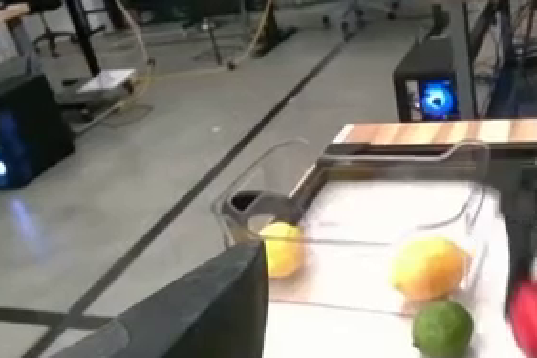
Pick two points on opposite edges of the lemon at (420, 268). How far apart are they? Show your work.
Actual size ≈ 6.3 cm
Edge pixels: (394, 268), (463, 268)
Size in the image = 463 - 394 = 69 px
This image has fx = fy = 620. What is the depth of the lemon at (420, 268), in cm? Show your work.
Distance from the camera = focal length * actual size / size in the image = 620 * 6.3 / 69 = 56.6 cm
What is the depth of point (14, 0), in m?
3.552
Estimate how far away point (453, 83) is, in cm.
224.3
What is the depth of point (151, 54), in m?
5.188
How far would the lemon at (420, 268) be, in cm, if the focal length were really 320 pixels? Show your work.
Distance from the camera = focal length * actual size / size in the image = 320 * 6.3 / 69 = 29.2 cm
